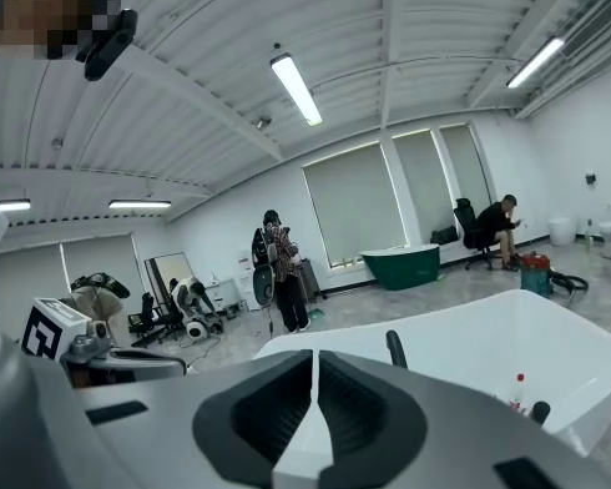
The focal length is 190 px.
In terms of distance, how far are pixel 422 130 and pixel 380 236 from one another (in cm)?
221.3

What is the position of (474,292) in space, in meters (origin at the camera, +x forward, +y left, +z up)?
(1.766, -2.061, -0.555)

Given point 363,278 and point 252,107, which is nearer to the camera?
point 252,107

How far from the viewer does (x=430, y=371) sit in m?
0.740

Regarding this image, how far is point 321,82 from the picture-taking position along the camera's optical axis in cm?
194.5

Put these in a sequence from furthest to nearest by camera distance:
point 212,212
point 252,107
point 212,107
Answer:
1. point 212,212
2. point 252,107
3. point 212,107

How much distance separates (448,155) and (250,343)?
4.551m

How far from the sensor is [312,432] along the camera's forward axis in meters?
0.502

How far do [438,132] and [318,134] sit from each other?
224.3 centimetres

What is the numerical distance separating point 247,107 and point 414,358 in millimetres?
2983

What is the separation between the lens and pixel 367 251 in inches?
127.44

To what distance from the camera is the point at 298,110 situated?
7.928 ft

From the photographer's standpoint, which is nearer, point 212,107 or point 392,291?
point 212,107

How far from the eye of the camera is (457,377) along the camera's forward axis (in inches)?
25.95

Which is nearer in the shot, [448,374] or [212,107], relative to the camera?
[448,374]

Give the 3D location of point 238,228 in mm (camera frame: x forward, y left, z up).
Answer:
(4095, 1491, 358)

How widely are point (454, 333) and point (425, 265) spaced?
6.824 feet

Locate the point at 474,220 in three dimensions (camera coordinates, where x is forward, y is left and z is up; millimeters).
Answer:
(2500, -2823, 458)

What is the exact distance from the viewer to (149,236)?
409.6 centimetres

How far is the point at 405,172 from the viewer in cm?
311.8

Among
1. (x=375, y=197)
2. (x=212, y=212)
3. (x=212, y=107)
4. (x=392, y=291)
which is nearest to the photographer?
(x=212, y=107)

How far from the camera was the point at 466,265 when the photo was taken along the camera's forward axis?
2460mm

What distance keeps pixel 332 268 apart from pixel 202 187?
3301 mm
